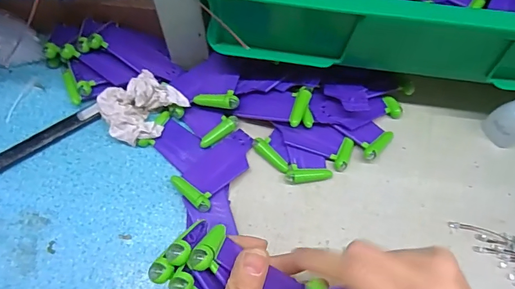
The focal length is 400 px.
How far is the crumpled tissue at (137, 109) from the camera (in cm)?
38.9
